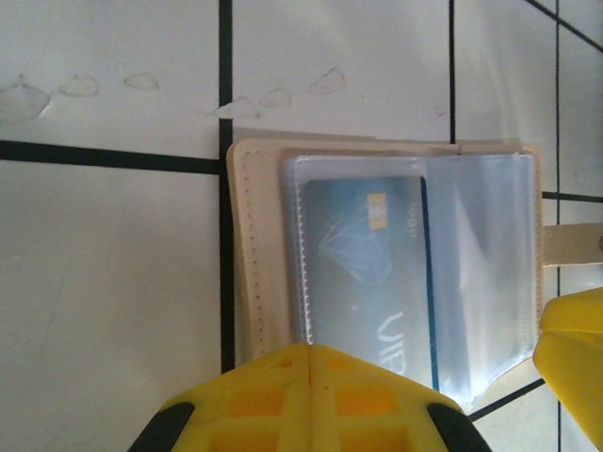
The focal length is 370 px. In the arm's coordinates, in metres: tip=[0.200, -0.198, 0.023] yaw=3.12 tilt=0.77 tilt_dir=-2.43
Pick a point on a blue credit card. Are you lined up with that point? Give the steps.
Blue credit card: at (365, 235)
Where the gripper would land, going straight down: (273, 349)
Offset right in the image ≈ 0.024 m
Offset up in the image ≈ 0.033 m
Image right, in the arm's axes = (cos(yaw), sin(yaw)) = (cos(3.12), sin(3.12)) = (-1.000, 0.022)
Image up, in the arm's axes = (-sin(yaw), cos(yaw)) = (-0.022, -1.000)
Move = offset right × image right + offset up × image up = 0.024 × (-1.000, 0.022) + 0.033 × (-0.022, -1.000) = (-0.025, -0.032) m
Target = tip + move = (0.200, -0.198) + (-0.025, -0.032) = (0.175, -0.230) m
Distance to move = √((-0.025)² + (-0.032)²) = 0.041 m
Lined up (within 0.02 m)? 0.041 ≥ 0.02, so no
